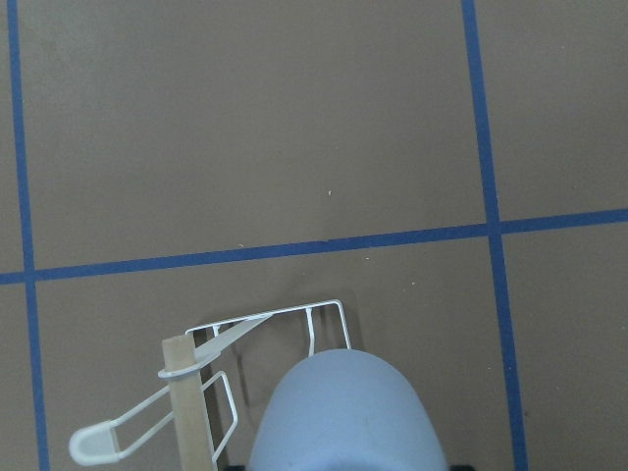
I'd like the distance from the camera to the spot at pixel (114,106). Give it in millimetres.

About 404 mm.

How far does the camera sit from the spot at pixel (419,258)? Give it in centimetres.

About 36.4 cm.

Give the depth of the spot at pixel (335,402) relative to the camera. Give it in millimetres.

About 152 mm.

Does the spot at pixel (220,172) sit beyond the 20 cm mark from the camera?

Yes.

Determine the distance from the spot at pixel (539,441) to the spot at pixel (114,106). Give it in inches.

About 17.6 in.

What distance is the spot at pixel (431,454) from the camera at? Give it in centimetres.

About 15.0 cm.

